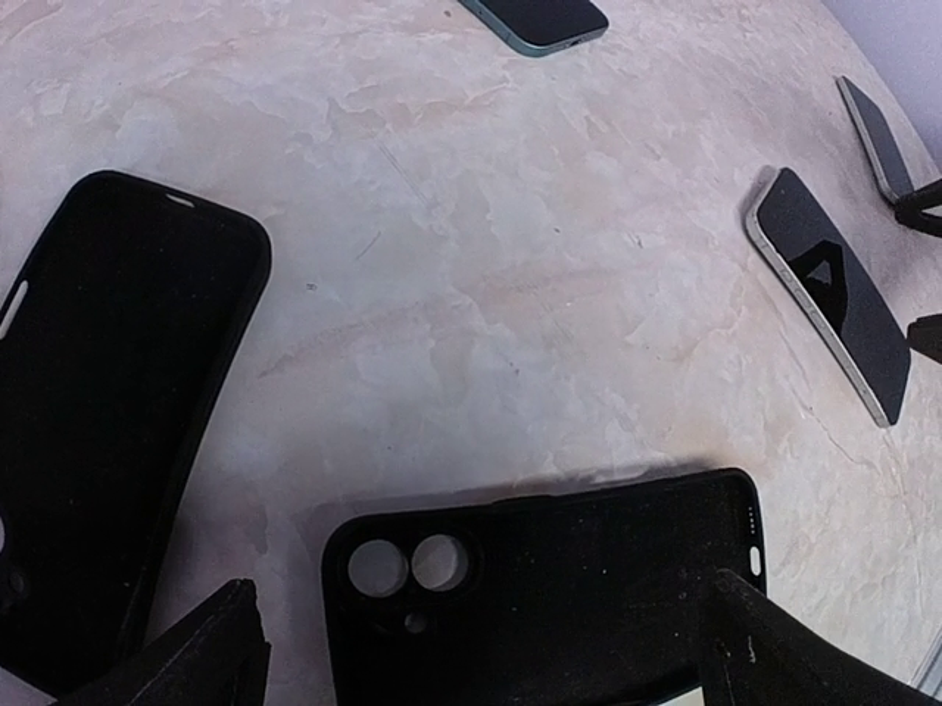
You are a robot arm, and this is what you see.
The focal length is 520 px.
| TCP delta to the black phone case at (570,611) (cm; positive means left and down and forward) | [-2.9, +4.6, +3.2] |
